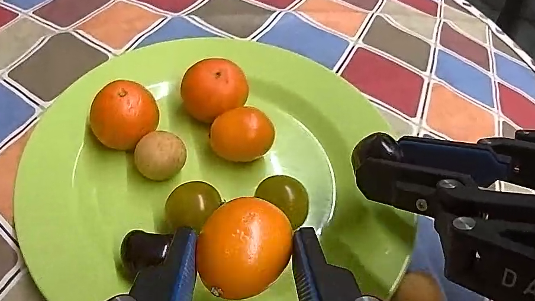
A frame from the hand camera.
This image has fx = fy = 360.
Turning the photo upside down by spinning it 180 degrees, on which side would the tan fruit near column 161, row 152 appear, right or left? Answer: right
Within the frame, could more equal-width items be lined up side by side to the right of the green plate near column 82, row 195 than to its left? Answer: yes
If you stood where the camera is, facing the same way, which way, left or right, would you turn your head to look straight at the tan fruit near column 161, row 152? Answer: left
